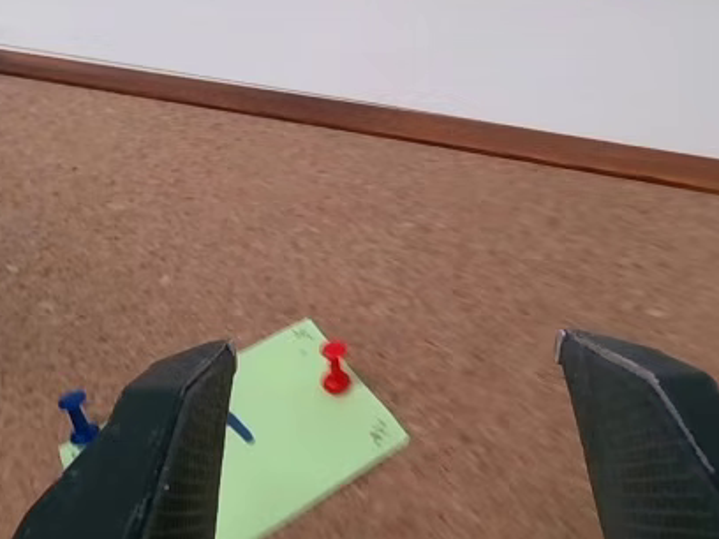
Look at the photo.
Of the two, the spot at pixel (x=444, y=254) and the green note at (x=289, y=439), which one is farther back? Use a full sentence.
Of the spot at pixel (x=444, y=254) and the green note at (x=289, y=439), the one with the larger depth is the spot at pixel (x=444, y=254).
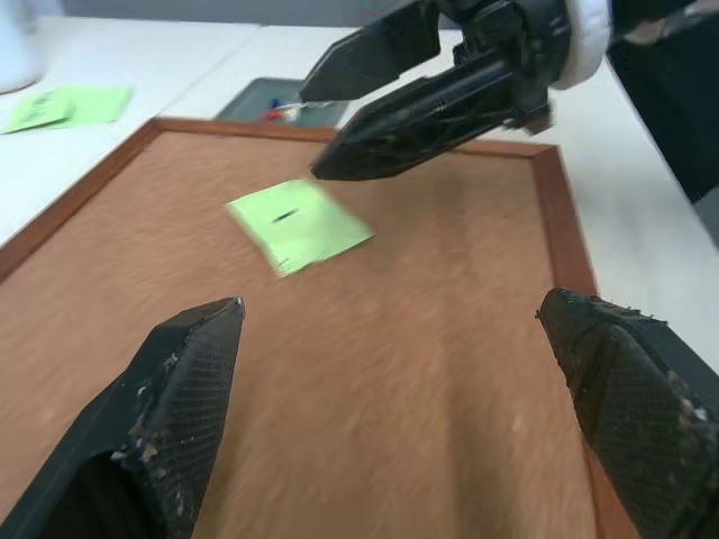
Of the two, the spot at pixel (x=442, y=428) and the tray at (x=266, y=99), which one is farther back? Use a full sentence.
Of the spot at pixel (x=442, y=428) and the tray at (x=266, y=99), the one with the larger depth is the tray at (x=266, y=99).
